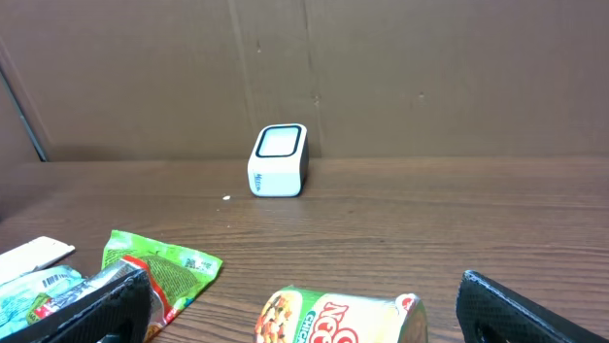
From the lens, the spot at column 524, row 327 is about 6.6 centimeters away.
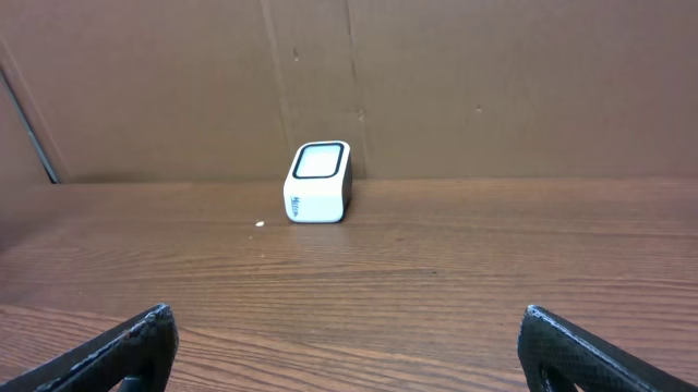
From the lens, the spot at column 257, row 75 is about 63.9 centimeters away.
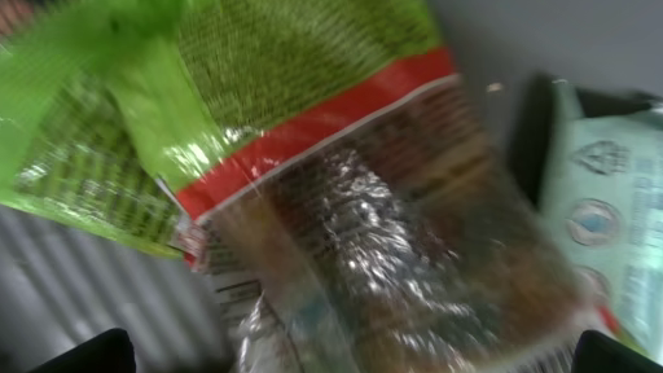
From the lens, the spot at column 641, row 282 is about 10.7 centimeters away.
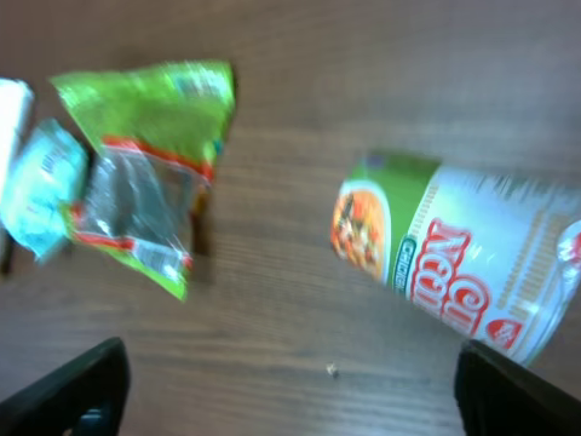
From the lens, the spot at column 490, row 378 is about 7.8 centimeters away.
